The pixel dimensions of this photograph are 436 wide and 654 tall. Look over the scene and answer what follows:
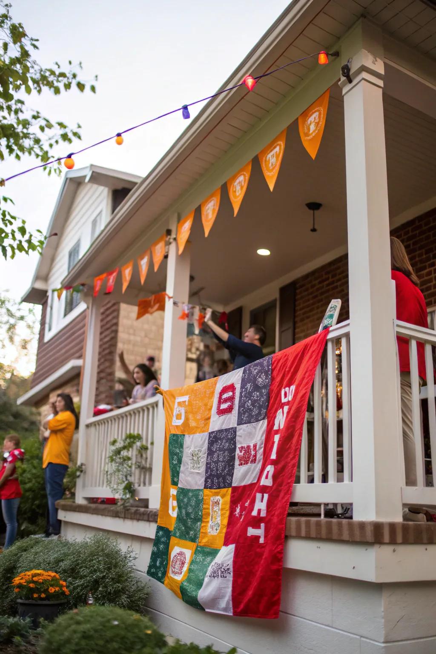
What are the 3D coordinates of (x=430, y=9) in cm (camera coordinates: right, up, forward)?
(139, 207, 384)

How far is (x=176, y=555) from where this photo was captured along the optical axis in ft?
15.0

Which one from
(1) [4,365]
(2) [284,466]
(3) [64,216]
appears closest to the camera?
(2) [284,466]

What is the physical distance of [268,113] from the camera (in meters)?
4.97

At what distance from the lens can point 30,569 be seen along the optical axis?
5.36m

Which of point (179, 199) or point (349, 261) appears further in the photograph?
point (179, 199)

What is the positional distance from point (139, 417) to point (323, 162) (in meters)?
3.32

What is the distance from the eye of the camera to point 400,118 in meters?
5.00

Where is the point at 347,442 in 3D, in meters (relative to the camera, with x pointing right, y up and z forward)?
(0.77, -0.69, 3.52)

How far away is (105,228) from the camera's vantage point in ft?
24.4

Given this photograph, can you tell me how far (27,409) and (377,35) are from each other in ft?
70.9

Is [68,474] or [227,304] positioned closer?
[68,474]

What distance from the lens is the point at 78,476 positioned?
7.94 m

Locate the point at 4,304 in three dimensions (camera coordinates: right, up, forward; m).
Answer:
(-10.90, 1.14, 30.00)

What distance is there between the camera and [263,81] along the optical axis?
4.63 m

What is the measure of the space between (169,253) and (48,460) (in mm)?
3453

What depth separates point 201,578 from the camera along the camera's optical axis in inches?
160

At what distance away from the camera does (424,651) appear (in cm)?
302

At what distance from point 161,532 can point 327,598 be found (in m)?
2.00

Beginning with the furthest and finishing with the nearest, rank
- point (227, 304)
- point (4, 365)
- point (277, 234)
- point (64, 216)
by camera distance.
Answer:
point (4, 365) → point (64, 216) → point (227, 304) → point (277, 234)

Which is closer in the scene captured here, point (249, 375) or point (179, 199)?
point (249, 375)

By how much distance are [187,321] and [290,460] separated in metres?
2.87

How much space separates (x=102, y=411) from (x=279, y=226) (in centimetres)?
400
